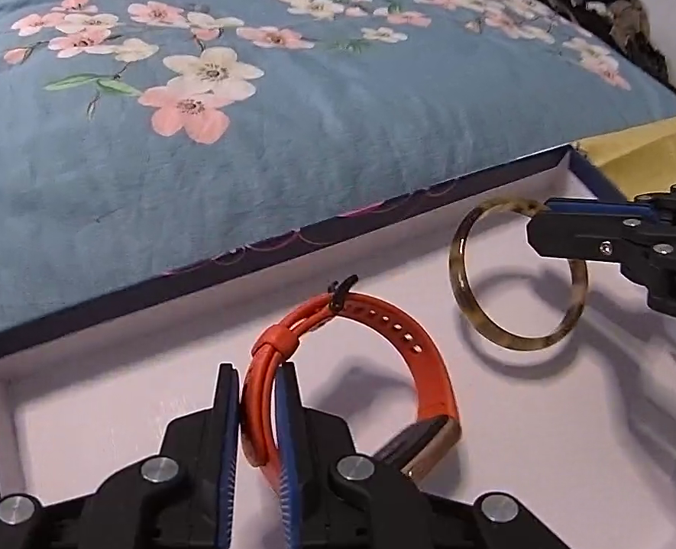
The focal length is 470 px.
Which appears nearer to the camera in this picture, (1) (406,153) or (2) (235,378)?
(2) (235,378)

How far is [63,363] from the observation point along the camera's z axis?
0.492ft

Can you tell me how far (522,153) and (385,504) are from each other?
436mm

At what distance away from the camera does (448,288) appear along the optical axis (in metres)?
0.201

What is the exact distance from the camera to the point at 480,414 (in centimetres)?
16.8

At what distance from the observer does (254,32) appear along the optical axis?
48.9cm

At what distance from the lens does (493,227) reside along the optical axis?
22.6 cm

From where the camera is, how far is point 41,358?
0.472ft

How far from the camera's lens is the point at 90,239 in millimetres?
294

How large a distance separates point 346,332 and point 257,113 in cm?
25.5

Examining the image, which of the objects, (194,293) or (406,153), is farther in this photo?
(406,153)

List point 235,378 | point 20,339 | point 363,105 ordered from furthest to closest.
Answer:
point 363,105 > point 20,339 > point 235,378

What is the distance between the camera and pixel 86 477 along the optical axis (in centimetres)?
13.3

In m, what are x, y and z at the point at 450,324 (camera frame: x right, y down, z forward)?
(0.047, 0.020, 0.190)

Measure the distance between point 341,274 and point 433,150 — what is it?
0.252 meters

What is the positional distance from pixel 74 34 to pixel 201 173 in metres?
0.275

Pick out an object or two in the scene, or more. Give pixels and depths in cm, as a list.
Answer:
- orange watch (401, 331): 15.2 cm
- open box (171, 292): 15.8 cm
- blue floral duvet (134, 110): 33.6 cm

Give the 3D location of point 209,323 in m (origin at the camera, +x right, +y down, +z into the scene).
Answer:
(-0.048, 0.019, 0.174)
